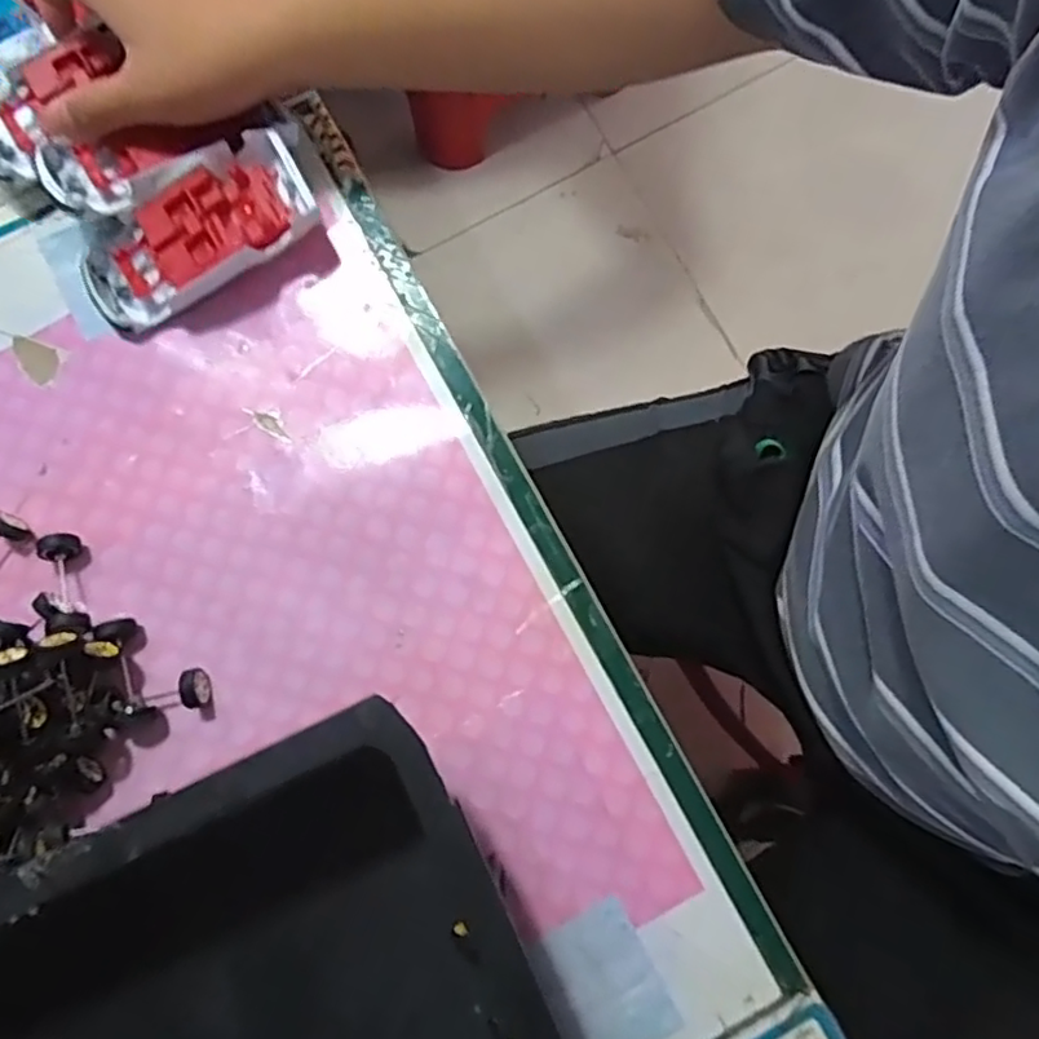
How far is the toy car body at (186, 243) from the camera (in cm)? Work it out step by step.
Edges: (88, 294), (300, 169)
Physical span ≈ 13.3 cm
Apparent span = sqrt((300 - 88)^2 + (294 - 169)^2) = 246 px
Focal length ≈ 750 px
Depth = focal length * physical span / apparent span = 750 * 13.3 / 246 = 40.5 cm
